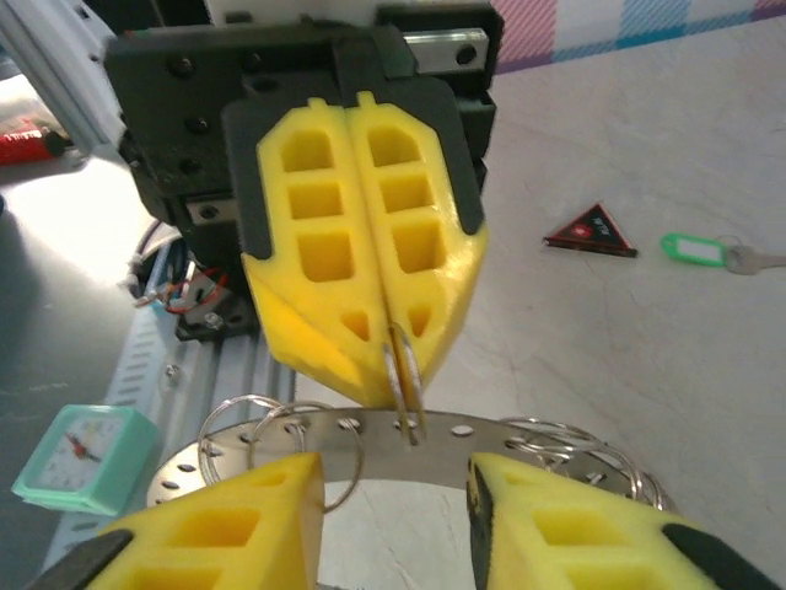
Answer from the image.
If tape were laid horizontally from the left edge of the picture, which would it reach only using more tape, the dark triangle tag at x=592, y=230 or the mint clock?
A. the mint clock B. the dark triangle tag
B
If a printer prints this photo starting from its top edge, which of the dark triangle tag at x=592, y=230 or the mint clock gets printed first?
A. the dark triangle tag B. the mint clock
A
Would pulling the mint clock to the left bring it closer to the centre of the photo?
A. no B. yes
A
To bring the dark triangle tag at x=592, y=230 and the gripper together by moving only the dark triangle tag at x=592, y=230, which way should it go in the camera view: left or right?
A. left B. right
A
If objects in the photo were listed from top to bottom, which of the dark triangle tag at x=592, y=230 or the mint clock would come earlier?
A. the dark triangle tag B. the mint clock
A
